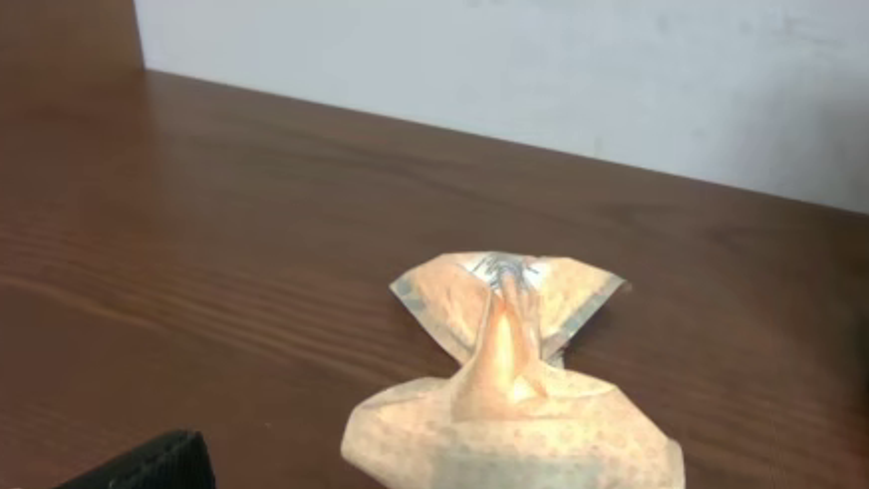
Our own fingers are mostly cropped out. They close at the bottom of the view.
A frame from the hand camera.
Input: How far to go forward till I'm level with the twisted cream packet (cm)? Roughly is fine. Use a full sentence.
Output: The along-axis distance from the fingertips to the twisted cream packet works out to 13 centimetres.
